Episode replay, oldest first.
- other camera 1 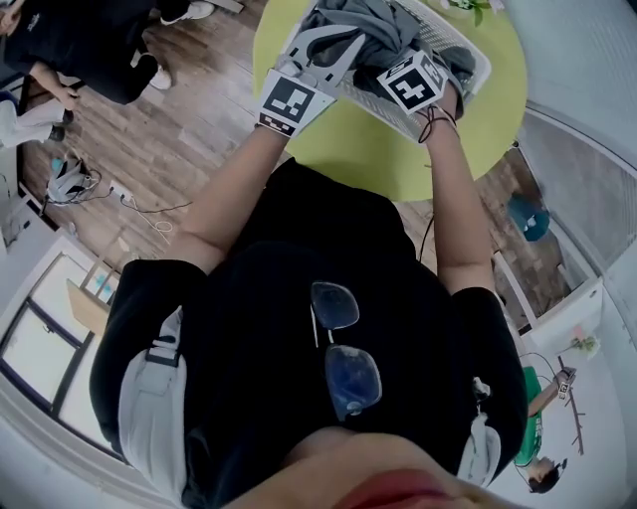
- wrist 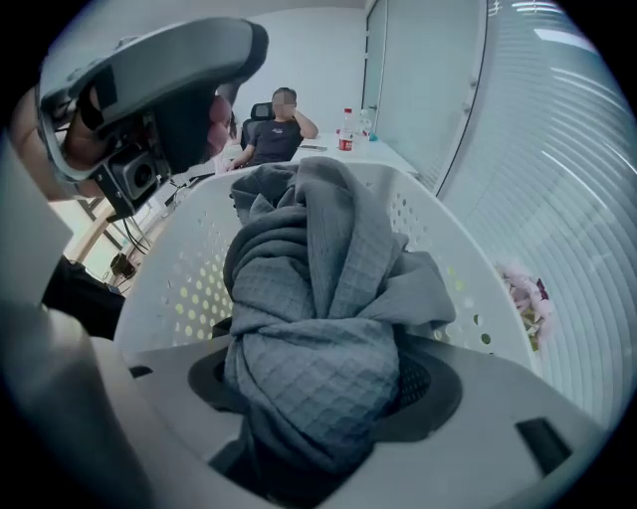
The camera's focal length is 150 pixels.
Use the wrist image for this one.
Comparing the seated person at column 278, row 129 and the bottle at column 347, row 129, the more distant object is the seated person.
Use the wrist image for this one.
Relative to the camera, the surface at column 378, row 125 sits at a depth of 1072 mm.
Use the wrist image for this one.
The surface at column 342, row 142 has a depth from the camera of 618 mm.
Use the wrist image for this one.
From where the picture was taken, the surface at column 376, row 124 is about 1094 mm away.
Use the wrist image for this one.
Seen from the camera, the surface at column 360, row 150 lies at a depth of 662 mm.
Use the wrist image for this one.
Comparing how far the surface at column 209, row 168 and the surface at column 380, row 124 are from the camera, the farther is the surface at column 209, row 168.
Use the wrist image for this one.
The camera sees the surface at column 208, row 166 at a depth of 2372 mm.
